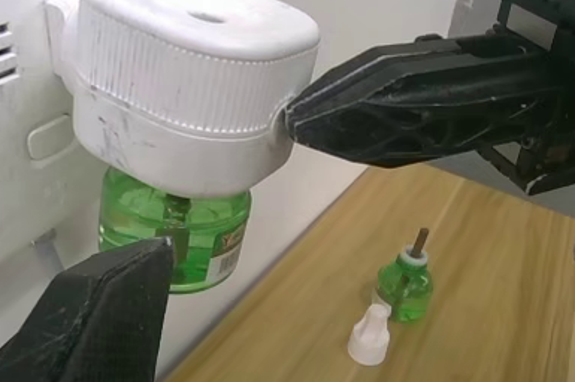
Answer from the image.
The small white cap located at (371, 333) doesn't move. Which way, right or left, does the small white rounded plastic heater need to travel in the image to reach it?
right
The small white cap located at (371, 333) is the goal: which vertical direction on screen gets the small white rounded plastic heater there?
down
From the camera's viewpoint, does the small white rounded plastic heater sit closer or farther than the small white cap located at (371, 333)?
closer
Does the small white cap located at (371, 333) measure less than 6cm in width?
yes
